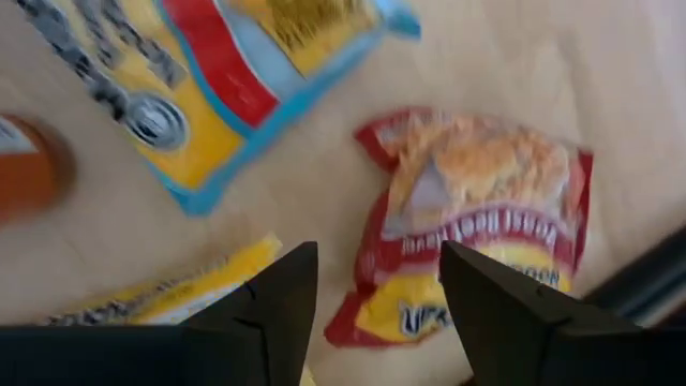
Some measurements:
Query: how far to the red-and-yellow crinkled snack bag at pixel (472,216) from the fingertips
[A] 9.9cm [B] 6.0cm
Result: [B] 6.0cm
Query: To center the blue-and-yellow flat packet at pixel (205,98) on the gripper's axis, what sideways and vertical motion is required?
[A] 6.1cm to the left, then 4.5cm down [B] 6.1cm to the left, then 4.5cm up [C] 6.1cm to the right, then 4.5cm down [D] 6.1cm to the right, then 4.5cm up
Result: [B] 6.1cm to the left, then 4.5cm up
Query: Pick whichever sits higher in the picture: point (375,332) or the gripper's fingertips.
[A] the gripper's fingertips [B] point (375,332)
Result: [A] the gripper's fingertips
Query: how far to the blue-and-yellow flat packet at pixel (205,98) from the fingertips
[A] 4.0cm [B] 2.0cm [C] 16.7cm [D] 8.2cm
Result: [D] 8.2cm
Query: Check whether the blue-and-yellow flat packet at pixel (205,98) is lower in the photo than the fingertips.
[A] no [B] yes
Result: [A] no
